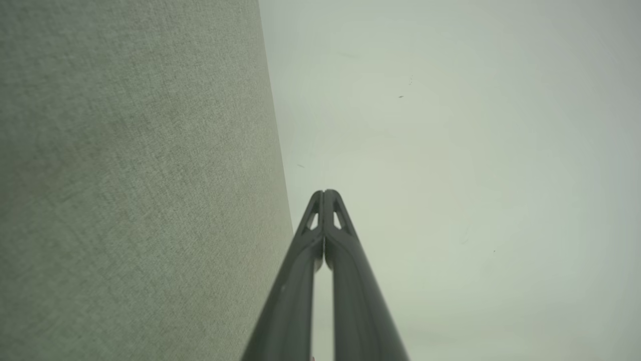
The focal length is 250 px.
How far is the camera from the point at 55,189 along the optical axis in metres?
0.10
